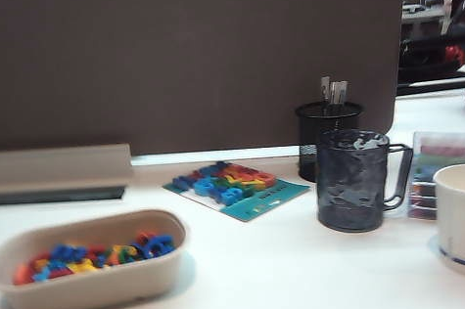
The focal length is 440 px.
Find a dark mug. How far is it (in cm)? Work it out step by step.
Pixel: (352, 180)
Endpoints: (362, 231), (365, 130)
Size in pixels = sqrt((365 - 362)^2 + (231 - 130)^2) = 101 px
True size ≈ 11.6 cm
Depth = focal length * true size / size in pixels = 440 * 11.6 / 101 = 50.5 cm
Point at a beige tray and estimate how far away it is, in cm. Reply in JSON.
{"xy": [86, 283], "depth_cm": 38.5}
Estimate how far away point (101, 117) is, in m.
0.732
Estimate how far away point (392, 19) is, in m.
0.643
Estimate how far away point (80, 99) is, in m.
0.722
